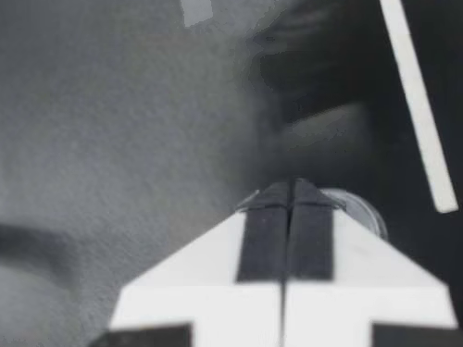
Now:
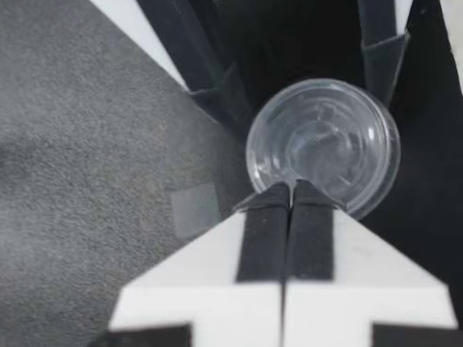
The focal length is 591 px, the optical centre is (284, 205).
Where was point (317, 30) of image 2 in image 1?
[328, 149]
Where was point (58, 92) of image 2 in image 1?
[131, 191]
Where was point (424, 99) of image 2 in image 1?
[406, 199]
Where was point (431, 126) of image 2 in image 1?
[411, 219]
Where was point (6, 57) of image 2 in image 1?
[90, 164]
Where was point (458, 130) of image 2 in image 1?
[431, 222]
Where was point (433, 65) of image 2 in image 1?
[413, 174]
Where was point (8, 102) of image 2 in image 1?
[92, 198]
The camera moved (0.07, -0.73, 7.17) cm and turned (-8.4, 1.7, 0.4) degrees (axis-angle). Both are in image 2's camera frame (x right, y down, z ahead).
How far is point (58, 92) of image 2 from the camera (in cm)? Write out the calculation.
Match in image 1: (131, 191)
Lens distortion: small
With the camera's turn undone = (131, 191) rotated by (8.4, -1.7, -0.4) degrees = (109, 104)
Shift in x = 109 − 58 = 51 px
Pixels from centre = 109 − 284 = -175 px
Depth = (focal length × move right − pixels from centre × move ahead) / shift = (591 × 0.07 − (-175) × 7.17) / 51 = (41.37 − (-1254.75)) / 51 = 1296.12 / 51 = 25.4 cm
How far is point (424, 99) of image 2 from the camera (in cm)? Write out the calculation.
Match in image 1: (406, 199)
Lens distortion: small
With the camera's turn undone = (406, 199) rotated by (8.4, -1.7, -0.4) degrees = (389, 111)
Shift in x = 389 − 424 = -35 px
Pixels from centre = 389 − 284 = 105 px
Depth = (focal length × move right − pixels from centre × move ahead) / shift = (591 × 0.07 − 105 × 7.17) / (-35) = (41.37 − 752.85) / (-35) = -711.48 / (-35) = 20.3 cm
